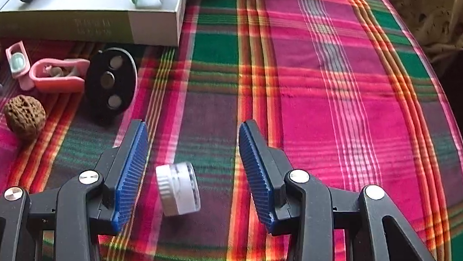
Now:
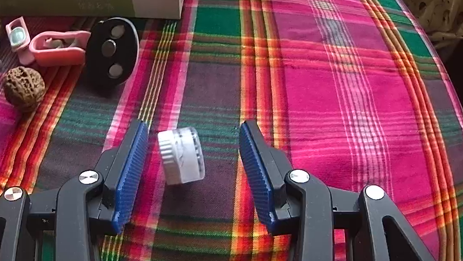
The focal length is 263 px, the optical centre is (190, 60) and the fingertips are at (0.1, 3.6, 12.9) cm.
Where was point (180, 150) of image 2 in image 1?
[176, 186]
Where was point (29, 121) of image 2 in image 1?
[30, 148]
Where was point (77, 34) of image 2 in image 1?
[76, 62]
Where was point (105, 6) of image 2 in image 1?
[104, 32]
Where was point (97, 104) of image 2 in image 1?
[97, 134]
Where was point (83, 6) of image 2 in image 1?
[82, 32]
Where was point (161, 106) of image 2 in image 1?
[159, 137]
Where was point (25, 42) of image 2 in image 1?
[25, 69]
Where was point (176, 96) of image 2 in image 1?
[174, 127]
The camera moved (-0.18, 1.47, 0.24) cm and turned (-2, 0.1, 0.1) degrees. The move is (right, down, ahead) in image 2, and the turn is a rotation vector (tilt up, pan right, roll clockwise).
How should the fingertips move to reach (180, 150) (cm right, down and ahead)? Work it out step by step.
Match in image 1: (176, 186)
Lens distortion: too large to triangulate
Estimated depth ≈ 11.2 cm
Right of the camera ≈ -0.5 cm
Down from the camera ≈ 4.0 cm
Offset = (right, down, depth) − fingertips = (-0.5, 4.0, 11.2) − (0.1, 3.6, 12.9) = (-0.6, 0.4, -1.7) cm
Between the fingers? yes
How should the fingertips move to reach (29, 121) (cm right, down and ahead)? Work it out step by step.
Match in image 1: (30, 148)
Lens distortion: too large to triangulate
Estimated depth ≈ 14.8 cm
Right of the camera ≈ -10.8 cm
Down from the camera ≈ 4.1 cm
Offset = (right, down, depth) − fingertips = (-10.8, 4.1, 14.8) − (0.1, 3.6, 12.9) = (-10.9, 0.5, 1.9) cm
Between the fingers? no
